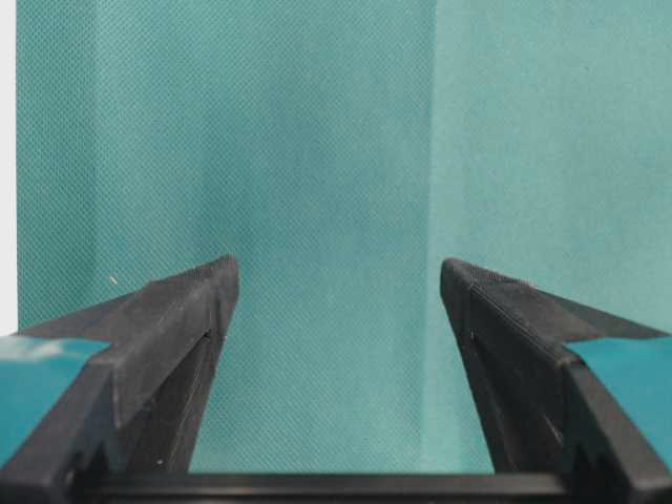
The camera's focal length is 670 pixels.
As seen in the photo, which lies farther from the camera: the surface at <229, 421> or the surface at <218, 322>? the surface at <229, 421>
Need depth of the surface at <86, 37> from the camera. ~8.6 inches
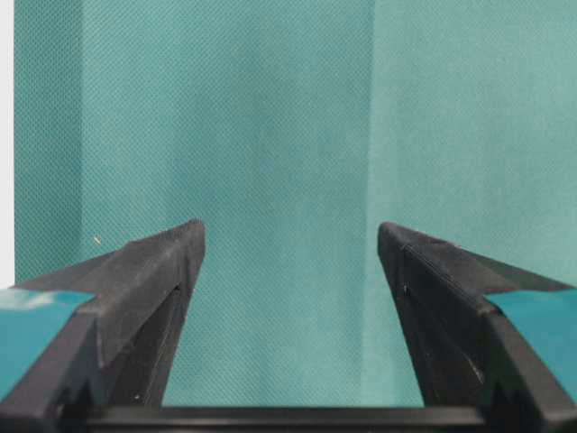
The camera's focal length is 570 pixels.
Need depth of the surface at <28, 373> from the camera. ~3.4 inches
